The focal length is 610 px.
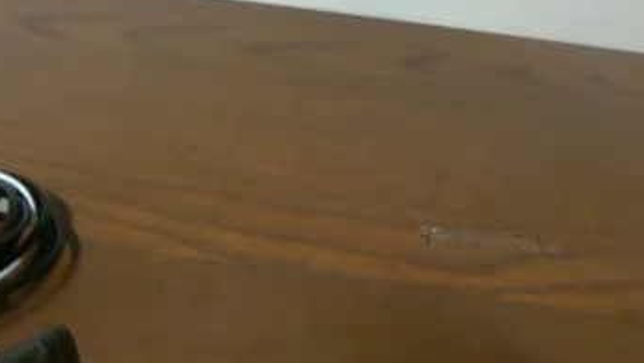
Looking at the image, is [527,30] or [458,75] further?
[527,30]

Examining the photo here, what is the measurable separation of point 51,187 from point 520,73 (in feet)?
1.223

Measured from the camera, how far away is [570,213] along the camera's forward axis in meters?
0.361

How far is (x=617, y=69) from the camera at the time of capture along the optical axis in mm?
525

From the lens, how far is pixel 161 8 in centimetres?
57.1

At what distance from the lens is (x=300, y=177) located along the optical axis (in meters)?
0.377

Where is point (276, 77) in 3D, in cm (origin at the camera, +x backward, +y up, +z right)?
(-47.9, 8.2, -3.5)

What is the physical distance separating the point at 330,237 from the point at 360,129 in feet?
0.375

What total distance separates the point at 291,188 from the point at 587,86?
290mm

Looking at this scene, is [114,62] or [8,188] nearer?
[8,188]

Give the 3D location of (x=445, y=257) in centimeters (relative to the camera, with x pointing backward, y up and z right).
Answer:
(-32.6, -4.1, 6.8)

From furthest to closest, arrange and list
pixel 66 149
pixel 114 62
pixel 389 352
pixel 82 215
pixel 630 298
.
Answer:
1. pixel 114 62
2. pixel 66 149
3. pixel 82 215
4. pixel 630 298
5. pixel 389 352

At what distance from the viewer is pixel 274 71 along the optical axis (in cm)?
48.5

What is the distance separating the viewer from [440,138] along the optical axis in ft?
1.377

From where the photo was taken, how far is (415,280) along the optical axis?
1.026 ft

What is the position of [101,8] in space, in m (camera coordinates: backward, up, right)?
(-0.563, 0.158, -0.200)

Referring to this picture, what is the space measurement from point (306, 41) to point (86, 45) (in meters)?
0.180

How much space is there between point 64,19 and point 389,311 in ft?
1.345

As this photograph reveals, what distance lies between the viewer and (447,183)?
1.247 feet

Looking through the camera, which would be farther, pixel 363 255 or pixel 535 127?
pixel 535 127

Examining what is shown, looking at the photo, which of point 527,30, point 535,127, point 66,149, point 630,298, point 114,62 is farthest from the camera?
point 527,30

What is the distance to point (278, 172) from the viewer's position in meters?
0.381

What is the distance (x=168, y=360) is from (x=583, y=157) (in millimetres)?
302
